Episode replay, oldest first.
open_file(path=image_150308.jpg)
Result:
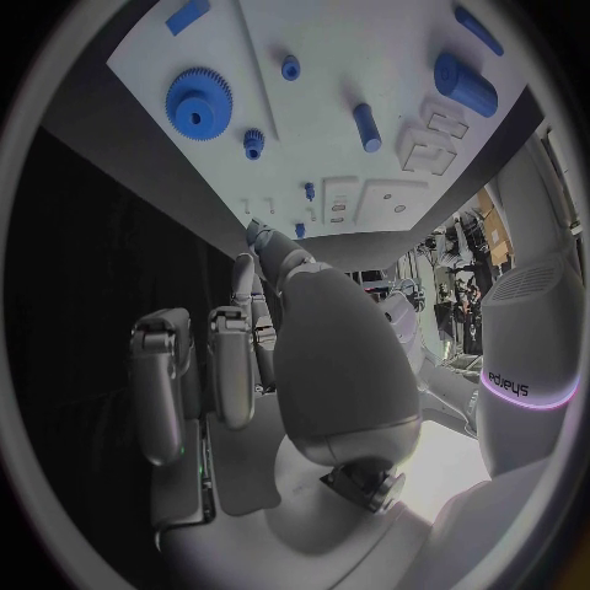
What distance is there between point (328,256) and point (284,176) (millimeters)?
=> approx. 332 mm
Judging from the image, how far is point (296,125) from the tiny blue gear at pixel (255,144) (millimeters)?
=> approx. 42 mm
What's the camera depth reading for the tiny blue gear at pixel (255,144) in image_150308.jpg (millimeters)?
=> approx. 133 mm
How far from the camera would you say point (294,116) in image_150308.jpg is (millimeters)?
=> approx. 113 mm
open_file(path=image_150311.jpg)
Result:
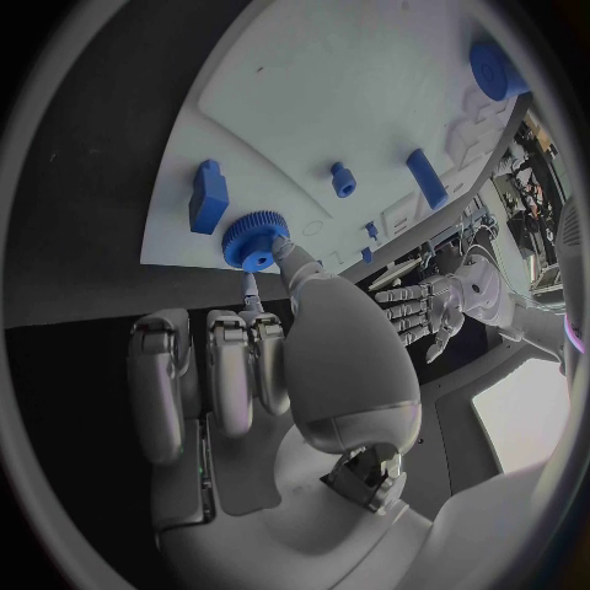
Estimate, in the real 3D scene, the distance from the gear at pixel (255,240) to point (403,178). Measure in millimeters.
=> approx. 133 mm
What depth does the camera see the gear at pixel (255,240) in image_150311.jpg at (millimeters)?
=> approx. 117 mm
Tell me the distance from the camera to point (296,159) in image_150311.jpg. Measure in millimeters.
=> approx. 71 mm
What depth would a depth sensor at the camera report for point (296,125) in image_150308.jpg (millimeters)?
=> approx. 123 mm
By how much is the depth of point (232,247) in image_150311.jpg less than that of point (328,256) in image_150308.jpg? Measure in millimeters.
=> 389 mm
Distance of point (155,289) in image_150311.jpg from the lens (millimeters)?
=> approx. 145 mm
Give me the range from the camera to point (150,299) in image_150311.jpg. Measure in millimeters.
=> approx. 154 mm
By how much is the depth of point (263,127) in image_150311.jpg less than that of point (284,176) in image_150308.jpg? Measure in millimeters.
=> 146 mm
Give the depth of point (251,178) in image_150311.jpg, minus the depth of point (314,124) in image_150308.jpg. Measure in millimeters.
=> -36 mm
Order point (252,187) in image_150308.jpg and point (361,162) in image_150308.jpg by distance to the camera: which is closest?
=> point (361,162) in image_150308.jpg
